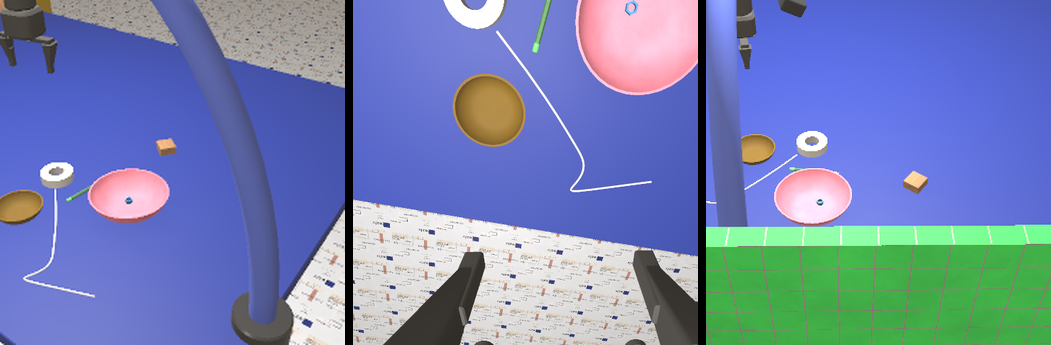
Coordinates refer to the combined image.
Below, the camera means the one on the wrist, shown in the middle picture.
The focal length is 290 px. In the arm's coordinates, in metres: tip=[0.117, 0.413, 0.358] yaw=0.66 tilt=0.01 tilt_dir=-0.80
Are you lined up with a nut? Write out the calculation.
Nut: pixel (635, 7)
Where the gripper would land: (557, 102)
Gap right in the image: about 0.091 m
Gap up in the image: about 0.107 m
Image right, in the arm's axes = (cos(yaw), sin(yaw)) = (cos(0.66), sin(0.66)) = (0.790, 0.613)
Image up, in the arm's axes = (-sin(yaw), cos(yaw)) = (-0.613, 0.790)
Move = gap right * image right + gap up * image up = 0.091 * (0.790, 0.613) + 0.107 * (-0.613, 0.790) = (0.006, 0.140) m
Goal = tip + move = (0.117, 0.413) + (0.006, 0.140) = (0.123, 0.553) m
Length of the move = sqrt(0.006^2 + 0.140^2) = 0.140 m
Lined up (within 0.02 m)? 0.140 >= 0.02, so no
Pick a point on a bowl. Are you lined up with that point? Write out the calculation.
Bowl: pixel (489, 110)
Where the gripper would land: (557, 102)
Gap right in the image: about -0.092 m
Gap up in the image: about -0.009 m
Image right, in the arm's axes = (cos(yaw), sin(yaw)) = (cos(0.66), sin(0.66)) = (0.790, 0.613)
Image up, in the arm's axes = (-sin(yaw), cos(yaw)) = (-0.613, 0.790)
Move = gap right * image right + gap up * image up = -0.092 * (0.790, 0.613) + (-0.009) * (-0.613, 0.790) = (-0.067, -0.064) m
Goal = tip + move = (0.117, 0.413) + (-0.067, -0.064) = (0.050, 0.349) m
Length of the move = sqrt((-0.067)^2 + (-0.064)^2) = 0.093 m
Lined up (within 0.02 m)? 0.093 >= 0.02, so no
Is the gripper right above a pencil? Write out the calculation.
Pencil: pixel (542, 25)
Where the gripper would land: (557, 102)
Gap right in the image: about -0.017 m
Gap up in the image: about 0.089 m
Image right, in the arm's axes = (cos(yaw), sin(yaw)) = (cos(0.66), sin(0.66)) = (0.790, 0.613)
Image up, in the arm's axes = (-sin(yaw), cos(yaw)) = (-0.613, 0.790)
Move = gap right * image right + gap up * image up = -0.017 * (0.790, 0.613) + 0.089 * (-0.613, 0.790) = (-0.068, 0.060) m
Goal = tip + move = (0.117, 0.413) + (-0.068, 0.060) = (0.049, 0.473) m
Length of the move = sqrt((-0.068)^2 + 0.060^2) = 0.091 m
Lined up (within 0.02 m)? 0.091 >= 0.02, so no
